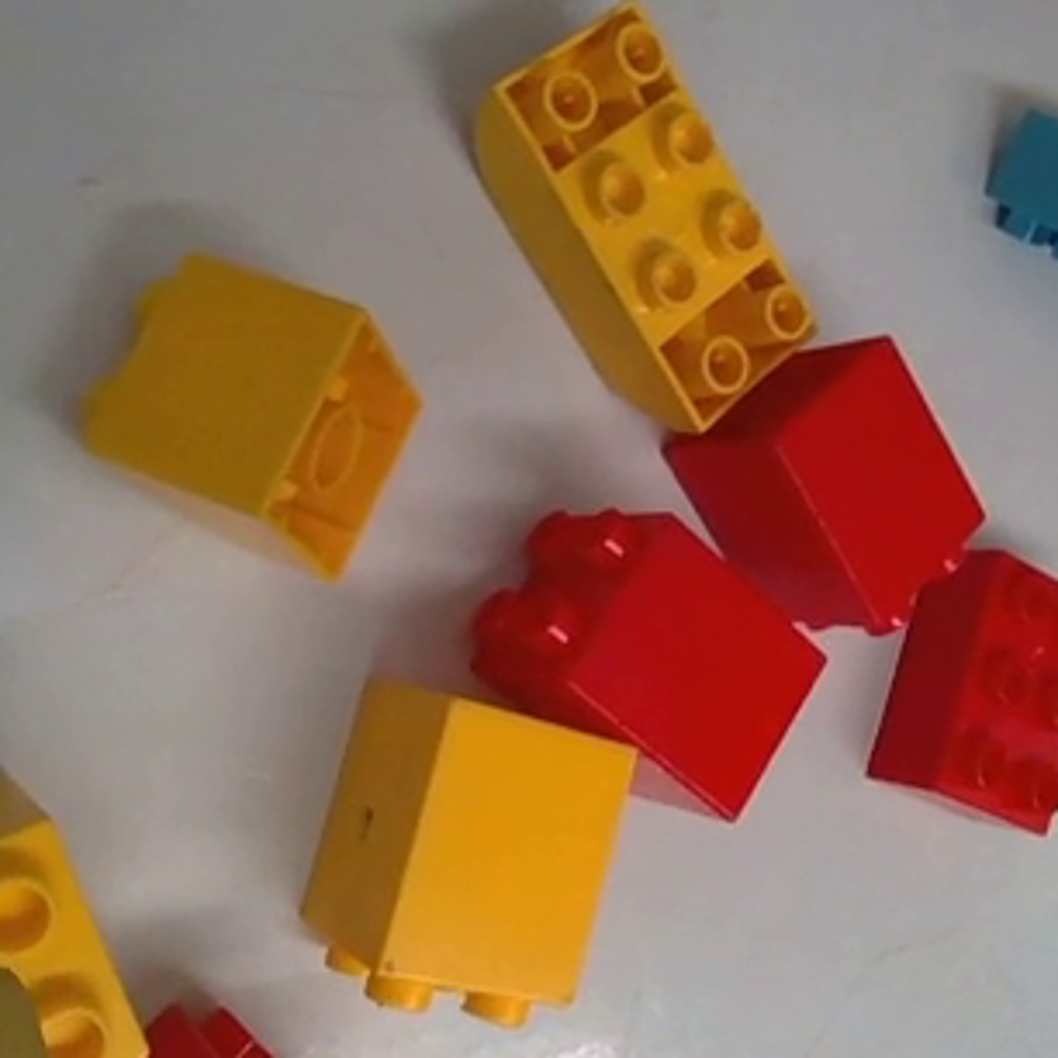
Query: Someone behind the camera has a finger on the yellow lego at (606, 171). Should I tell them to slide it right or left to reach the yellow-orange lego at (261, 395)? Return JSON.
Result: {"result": "left"}
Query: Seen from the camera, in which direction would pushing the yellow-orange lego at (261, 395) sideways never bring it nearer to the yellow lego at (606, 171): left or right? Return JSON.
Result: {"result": "left"}
